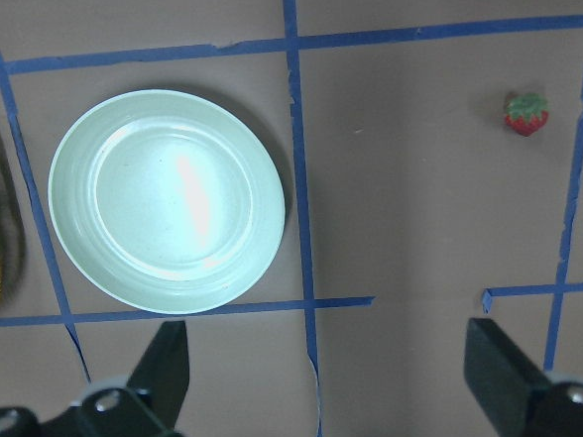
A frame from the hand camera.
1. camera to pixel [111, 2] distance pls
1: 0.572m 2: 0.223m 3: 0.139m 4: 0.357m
4: 0.357m
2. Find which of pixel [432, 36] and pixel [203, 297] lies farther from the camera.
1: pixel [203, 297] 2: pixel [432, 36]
1: pixel [203, 297]
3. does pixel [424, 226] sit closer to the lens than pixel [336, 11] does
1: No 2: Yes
1: No
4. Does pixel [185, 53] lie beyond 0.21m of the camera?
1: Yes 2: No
1: Yes
